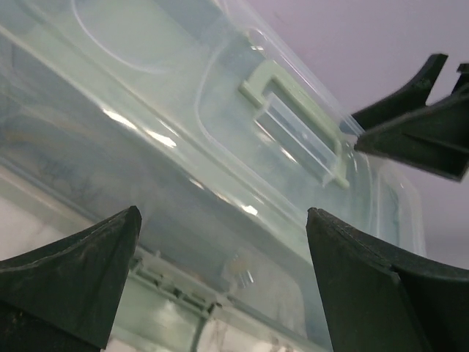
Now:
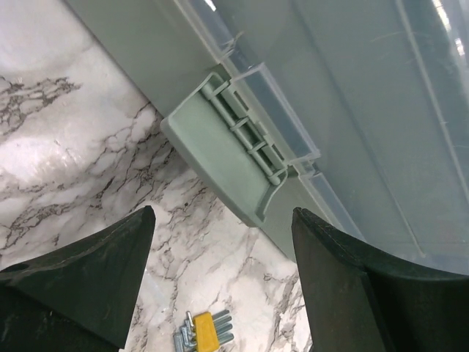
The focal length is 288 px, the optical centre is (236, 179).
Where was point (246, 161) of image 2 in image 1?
[175, 308]
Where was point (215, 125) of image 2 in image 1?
[139, 294]
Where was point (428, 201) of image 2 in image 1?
hidden
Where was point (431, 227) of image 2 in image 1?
hidden
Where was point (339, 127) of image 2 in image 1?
[234, 279]
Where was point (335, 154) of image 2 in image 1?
[242, 292]
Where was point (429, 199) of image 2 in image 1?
hidden
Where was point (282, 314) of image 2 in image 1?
out of view
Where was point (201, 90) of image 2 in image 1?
hidden
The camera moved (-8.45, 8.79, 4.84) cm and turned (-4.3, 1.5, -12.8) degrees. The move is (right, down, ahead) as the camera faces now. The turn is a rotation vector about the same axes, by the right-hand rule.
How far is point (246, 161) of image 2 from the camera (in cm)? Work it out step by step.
Match in image 1: (175, 308)
Lens distortion: small
Without the rotation = (175, 308) rotated by (4.3, -1.5, 12.8) degrees = (145, 267)
Shift in y = 267 - 161 = 106 px
Pixels from centre = 267 - 179 = 88 px
Depth = (focal length * move down - pixels from centre * move ahead) / shift = (288 * 8.79 - 88 * 4.84) / 106 = (2531.52 - 425.92) / 106 = 2105.6 / 106 = 19.9 cm
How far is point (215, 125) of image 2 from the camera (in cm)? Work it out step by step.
Match in image 1: (139, 294)
Lens distortion: small
Without the rotation = (139, 294) rotated by (4.3, -1.5, 12.8) degrees = (113, 246)
Shift in y = 246 - 125 = 121 px
Pixels from centre = 246 - 179 = 67 px
Depth = (focal length * move down - pixels from centre * move ahead) / shift = (288 * 8.79 - 67 * 4.84) / 121 = (2531.52 - 324.28) / 121 = 2207.24 / 121 = 18.2 cm
